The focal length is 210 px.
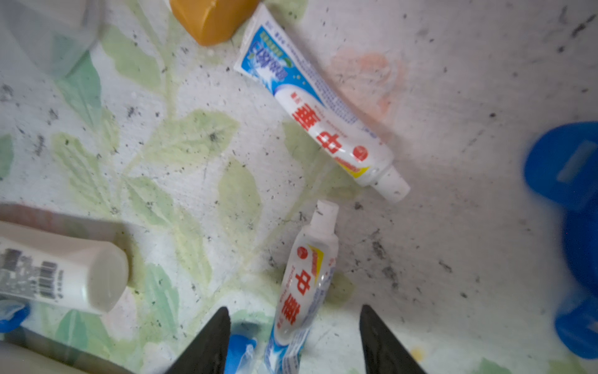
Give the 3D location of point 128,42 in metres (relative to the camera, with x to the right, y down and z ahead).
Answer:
(-0.090, -0.078, 0.115)

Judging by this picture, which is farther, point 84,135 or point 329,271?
point 84,135

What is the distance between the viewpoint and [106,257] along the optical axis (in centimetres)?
11.7

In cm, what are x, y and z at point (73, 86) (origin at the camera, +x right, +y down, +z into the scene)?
(-12.9, -6.0, 12.3)

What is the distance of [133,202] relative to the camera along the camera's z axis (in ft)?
0.416

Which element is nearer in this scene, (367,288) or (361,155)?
(361,155)

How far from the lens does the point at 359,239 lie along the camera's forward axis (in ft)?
0.361

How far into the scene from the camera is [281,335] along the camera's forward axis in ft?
0.349

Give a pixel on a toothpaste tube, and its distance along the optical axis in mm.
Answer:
[307,275], 103 mm

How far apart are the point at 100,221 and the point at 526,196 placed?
23.3cm

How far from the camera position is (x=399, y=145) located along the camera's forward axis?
4.01 inches

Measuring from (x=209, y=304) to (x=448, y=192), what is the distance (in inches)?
5.67

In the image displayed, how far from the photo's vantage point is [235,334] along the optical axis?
127 millimetres

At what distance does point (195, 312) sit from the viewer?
0.130 metres

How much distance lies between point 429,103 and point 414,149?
2.0 cm

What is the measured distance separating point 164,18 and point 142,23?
0.013 m

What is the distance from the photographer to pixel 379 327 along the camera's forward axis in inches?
3.09
